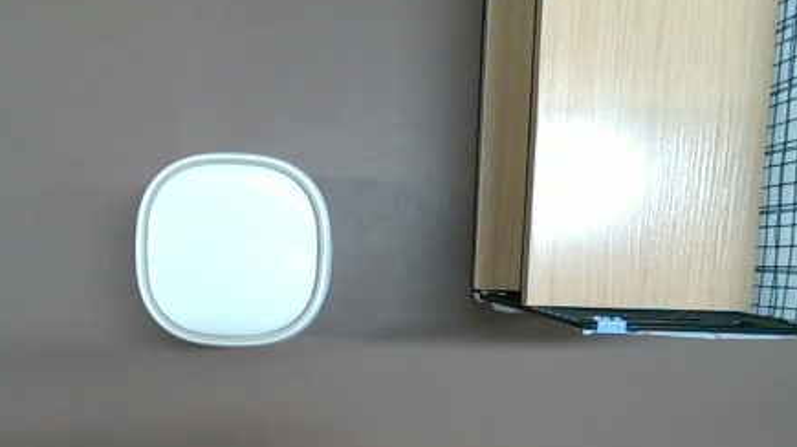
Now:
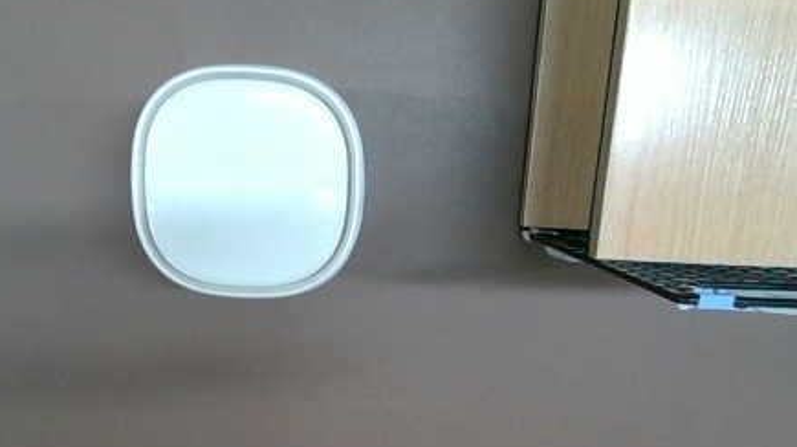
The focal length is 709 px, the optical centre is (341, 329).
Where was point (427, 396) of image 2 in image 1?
[397, 444]
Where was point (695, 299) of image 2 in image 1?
[595, 325]
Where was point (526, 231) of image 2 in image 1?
[477, 293]
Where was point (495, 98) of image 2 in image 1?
[445, 181]
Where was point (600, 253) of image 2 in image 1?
[529, 301]
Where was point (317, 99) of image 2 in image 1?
[291, 180]
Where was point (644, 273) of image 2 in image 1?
[563, 313]
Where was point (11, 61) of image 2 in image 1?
[33, 156]
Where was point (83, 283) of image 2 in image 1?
[88, 346]
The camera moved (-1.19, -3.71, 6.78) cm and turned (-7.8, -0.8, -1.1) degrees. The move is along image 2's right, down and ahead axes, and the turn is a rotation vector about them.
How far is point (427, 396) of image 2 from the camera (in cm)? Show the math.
Match in image 1: (397, 444)
Lens distortion: small
Corrected for the turn = (397, 444) rotated by (7.8, 0.8, 1.1) degrees = (405, 348)
Shift in y = 348 - 396 = -48 px
Pixels from centre = 348 - 329 = 19 px
Depth = (focal length * move down - pixels from centre * move ahead) / shift = (709 * (-3.71) - 19 * 6.78) / (-48) = (-2630.39 - 128.82) / (-48) = -2759.21 / (-48) = 57.5 cm
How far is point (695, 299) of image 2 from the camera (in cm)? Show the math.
Match in image 1: (595, 325)
Lens distortion: small
Corrected for the turn = (595, 325) rotated by (7.8, 0.8, 1.1) degrees = (610, 233)
Shift in x = 610 - 695 = -85 px
Pixels from centre = 610 - 341 = 269 px
Depth = (focal length * move right - pixels from centre * move ahead) / shift = (709 * (-1.19) - 269 * 6.78) / (-85) = (-843.71 - 1823.82) / (-85) = -2667.53 / (-85) = 31.4 cm
